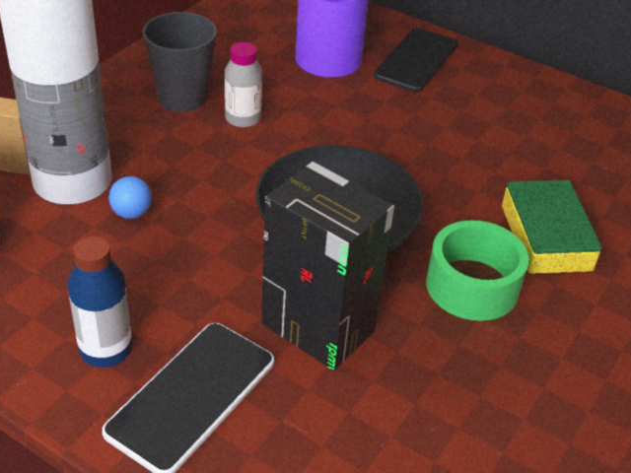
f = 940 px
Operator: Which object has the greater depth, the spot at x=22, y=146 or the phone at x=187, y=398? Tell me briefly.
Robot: I'd go with the spot at x=22, y=146.
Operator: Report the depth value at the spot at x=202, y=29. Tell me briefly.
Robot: The camera is 1139 millimetres from the spot at x=202, y=29.
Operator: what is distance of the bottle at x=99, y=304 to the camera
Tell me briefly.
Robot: The bottle at x=99, y=304 sits about 797 millimetres away.
